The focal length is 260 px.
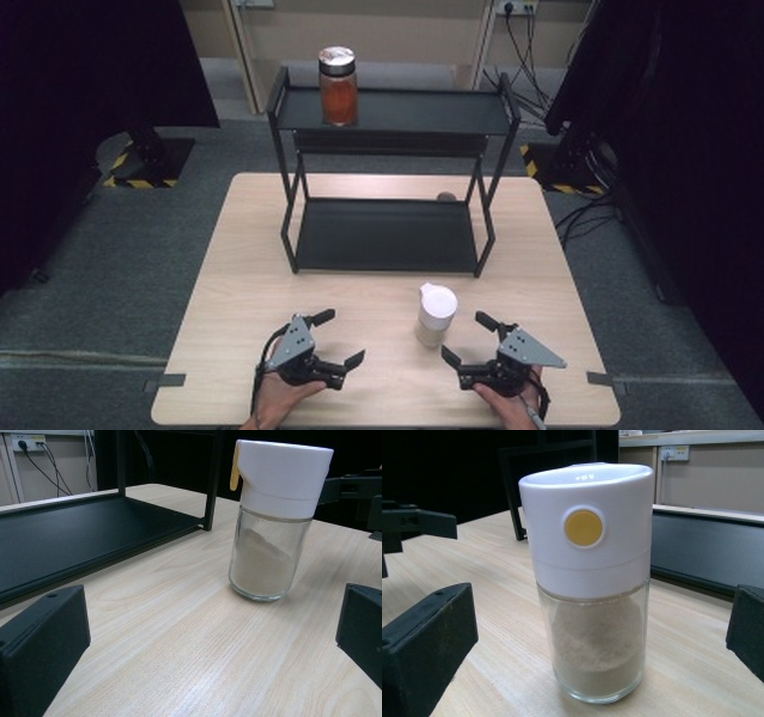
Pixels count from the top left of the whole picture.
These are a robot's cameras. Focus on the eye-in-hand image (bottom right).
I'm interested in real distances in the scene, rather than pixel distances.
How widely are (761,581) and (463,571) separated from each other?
0.359m

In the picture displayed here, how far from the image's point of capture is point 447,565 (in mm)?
383

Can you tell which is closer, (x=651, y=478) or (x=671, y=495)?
(x=651, y=478)

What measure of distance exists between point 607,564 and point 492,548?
1.132ft

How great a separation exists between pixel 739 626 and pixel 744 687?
0.353 feet

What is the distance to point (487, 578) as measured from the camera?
33.3cm

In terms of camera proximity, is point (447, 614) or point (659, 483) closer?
point (447, 614)

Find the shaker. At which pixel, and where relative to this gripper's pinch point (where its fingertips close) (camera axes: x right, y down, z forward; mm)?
[590, 550], offset (-3, -17, 0)

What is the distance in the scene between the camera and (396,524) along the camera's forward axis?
282 mm

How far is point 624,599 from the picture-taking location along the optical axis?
128mm

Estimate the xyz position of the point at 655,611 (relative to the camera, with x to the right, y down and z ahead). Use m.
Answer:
(0.078, 0.035, 0.243)

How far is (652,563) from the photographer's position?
32.5cm

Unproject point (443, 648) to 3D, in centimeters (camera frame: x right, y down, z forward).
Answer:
(-3.7, 2.1, 7.5)

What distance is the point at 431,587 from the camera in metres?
0.327

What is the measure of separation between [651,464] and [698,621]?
5.289 feet

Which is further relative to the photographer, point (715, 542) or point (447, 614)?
point (715, 542)

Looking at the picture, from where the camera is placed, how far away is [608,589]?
12.3cm

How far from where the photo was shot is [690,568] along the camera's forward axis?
306mm
